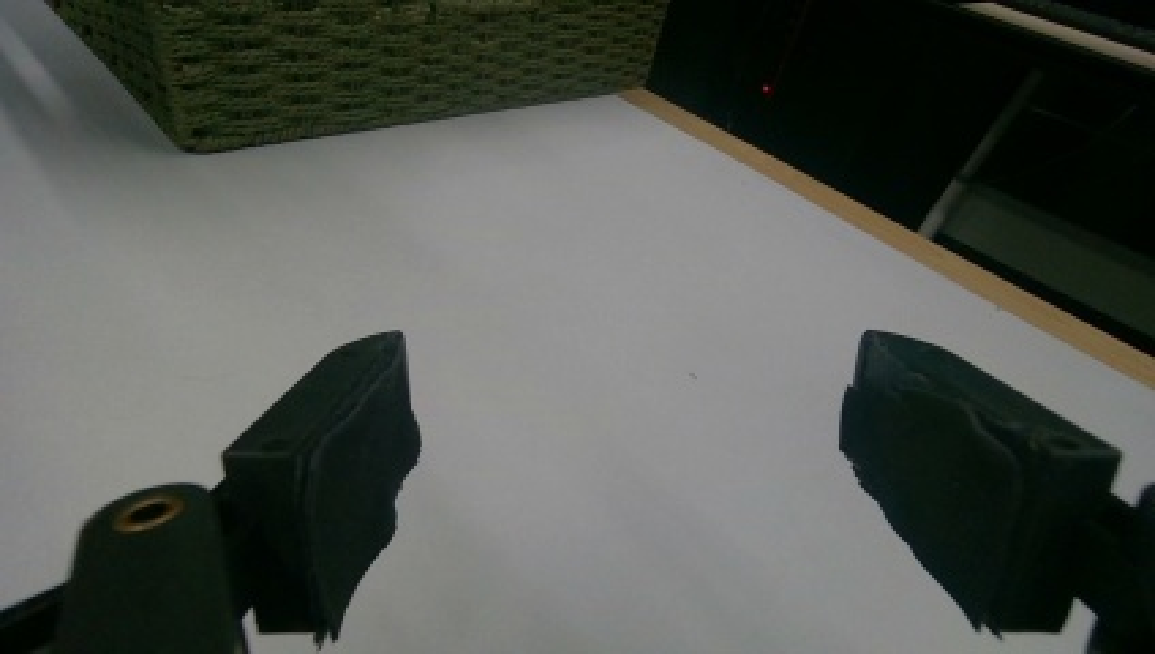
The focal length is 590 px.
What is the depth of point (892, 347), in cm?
8.5
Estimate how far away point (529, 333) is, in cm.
25.7
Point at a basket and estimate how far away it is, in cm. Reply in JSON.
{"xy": [246, 74], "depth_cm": 30.3}
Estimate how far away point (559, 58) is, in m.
0.443
